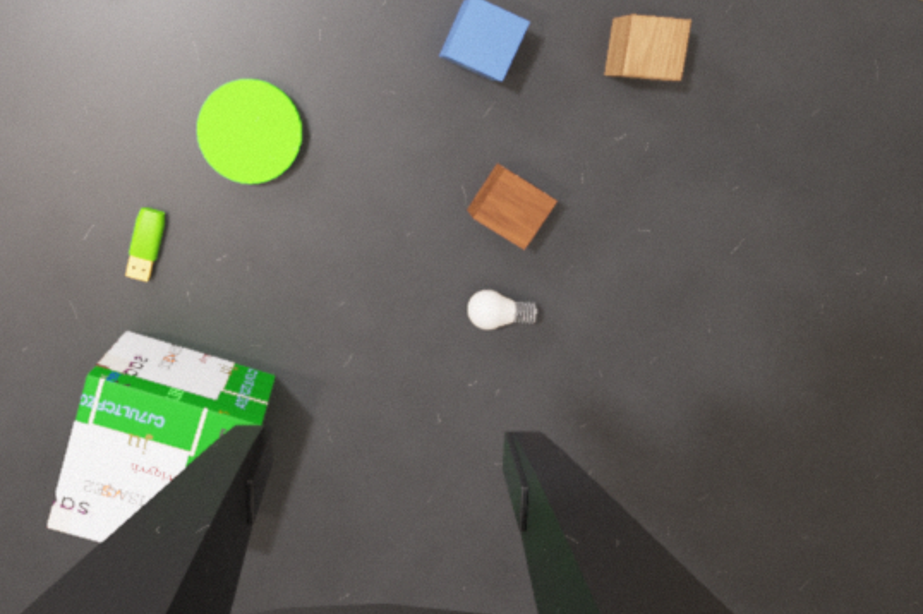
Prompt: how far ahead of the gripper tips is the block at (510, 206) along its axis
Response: 241 millimetres

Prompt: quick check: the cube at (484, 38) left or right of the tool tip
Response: Right

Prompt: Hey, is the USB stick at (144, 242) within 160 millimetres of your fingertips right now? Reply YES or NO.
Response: NO

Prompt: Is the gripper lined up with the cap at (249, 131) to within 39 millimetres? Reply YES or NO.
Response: NO

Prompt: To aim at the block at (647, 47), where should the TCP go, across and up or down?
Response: 123 millimetres to the right, then 81 millimetres up

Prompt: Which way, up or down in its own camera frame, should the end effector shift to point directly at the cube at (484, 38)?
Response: Up

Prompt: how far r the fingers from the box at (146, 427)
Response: 250 millimetres

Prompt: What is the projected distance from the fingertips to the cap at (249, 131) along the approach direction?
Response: 247 millimetres

